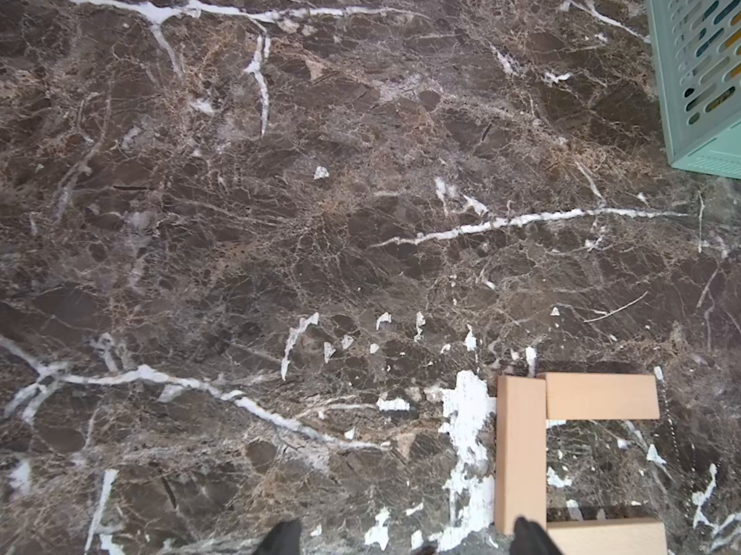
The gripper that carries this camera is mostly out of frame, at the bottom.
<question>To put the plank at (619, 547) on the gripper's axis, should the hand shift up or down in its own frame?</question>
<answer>Down.</answer>
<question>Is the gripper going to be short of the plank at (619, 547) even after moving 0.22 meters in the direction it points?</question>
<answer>no</answer>
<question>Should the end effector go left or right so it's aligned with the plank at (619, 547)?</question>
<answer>Right.</answer>
